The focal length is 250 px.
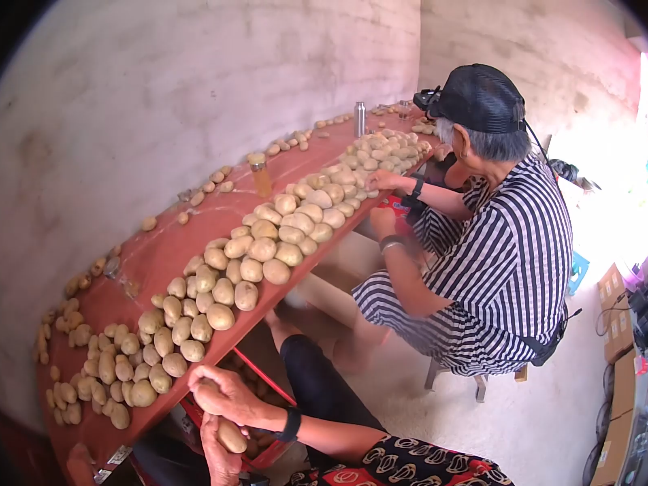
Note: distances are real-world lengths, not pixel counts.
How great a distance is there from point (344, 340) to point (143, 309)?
68.1 centimetres

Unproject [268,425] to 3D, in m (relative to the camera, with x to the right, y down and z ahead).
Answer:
(-0.079, 0.245, 0.266)

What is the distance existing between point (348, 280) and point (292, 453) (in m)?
0.767

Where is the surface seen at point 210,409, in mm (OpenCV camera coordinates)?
(-158, 222, 257)

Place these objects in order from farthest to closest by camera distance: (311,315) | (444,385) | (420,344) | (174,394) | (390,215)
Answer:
(311,315), (444,385), (390,215), (420,344), (174,394)

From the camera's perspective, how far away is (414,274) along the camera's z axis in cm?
51.0

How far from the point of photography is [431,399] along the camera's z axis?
0.712m

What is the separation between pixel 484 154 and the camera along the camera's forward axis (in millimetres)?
381

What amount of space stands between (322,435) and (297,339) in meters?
0.407

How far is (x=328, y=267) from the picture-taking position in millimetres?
1160

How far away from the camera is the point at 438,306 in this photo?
49.5 cm

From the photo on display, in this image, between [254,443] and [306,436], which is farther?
[254,443]

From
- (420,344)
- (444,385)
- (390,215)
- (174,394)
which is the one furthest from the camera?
(444,385)

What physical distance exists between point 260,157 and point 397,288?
25.38 inches

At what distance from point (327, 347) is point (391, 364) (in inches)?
10.16

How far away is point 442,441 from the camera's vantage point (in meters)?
0.611

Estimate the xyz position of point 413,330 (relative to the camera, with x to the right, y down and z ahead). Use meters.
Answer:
(0.209, 0.201, 0.529)

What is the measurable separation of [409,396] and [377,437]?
1.871ft

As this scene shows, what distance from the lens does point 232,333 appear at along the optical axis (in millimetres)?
537

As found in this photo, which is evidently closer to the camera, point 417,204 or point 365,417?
point 365,417

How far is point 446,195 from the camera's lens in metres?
0.736

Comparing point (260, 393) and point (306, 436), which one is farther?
point (260, 393)

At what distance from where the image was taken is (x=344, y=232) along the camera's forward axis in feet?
2.571
